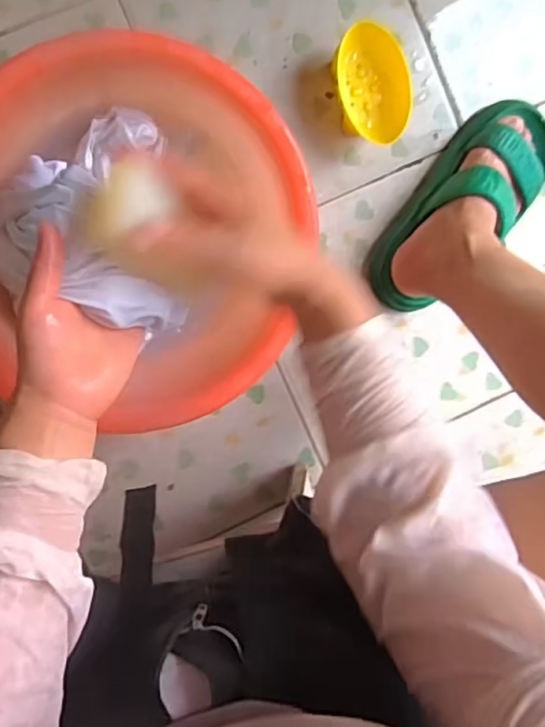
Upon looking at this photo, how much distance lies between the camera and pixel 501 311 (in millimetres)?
525

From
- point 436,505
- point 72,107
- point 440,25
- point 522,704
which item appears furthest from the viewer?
point 440,25

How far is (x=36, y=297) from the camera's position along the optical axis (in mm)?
359

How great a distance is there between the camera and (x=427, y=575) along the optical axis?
354 mm

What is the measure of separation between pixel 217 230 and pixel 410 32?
0.45 meters

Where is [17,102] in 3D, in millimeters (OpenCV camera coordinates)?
(-228, -233, 510)

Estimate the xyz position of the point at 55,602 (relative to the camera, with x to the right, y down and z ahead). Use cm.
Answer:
(-12.4, 13.3, 36.8)

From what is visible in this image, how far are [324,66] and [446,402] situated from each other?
415 millimetres

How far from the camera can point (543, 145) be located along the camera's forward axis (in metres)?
0.68

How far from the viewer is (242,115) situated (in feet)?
1.77

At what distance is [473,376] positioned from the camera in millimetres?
759

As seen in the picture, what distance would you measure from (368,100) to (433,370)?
1.073 ft

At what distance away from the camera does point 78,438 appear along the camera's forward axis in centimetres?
38.7

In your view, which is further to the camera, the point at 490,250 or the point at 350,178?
the point at 350,178

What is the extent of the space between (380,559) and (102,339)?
0.693ft

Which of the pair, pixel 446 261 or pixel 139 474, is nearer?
pixel 446 261

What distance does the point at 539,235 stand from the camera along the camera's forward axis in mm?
753

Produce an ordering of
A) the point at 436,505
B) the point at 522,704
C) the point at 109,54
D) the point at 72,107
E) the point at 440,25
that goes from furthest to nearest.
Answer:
the point at 440,25 → the point at 72,107 → the point at 109,54 → the point at 436,505 → the point at 522,704

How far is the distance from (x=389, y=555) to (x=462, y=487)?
0.186 feet

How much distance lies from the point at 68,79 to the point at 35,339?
0.959 feet

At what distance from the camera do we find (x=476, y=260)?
1.917 feet

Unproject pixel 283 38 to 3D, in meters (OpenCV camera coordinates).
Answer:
(0.014, -0.358, 0.639)

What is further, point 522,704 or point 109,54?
point 109,54
